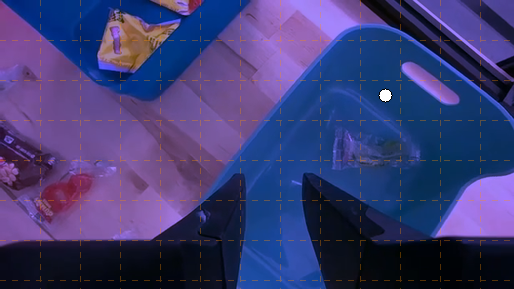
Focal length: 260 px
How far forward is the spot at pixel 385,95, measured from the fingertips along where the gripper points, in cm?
12.8
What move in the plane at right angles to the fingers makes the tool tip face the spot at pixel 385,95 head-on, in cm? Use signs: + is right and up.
[10.1, 1.5]
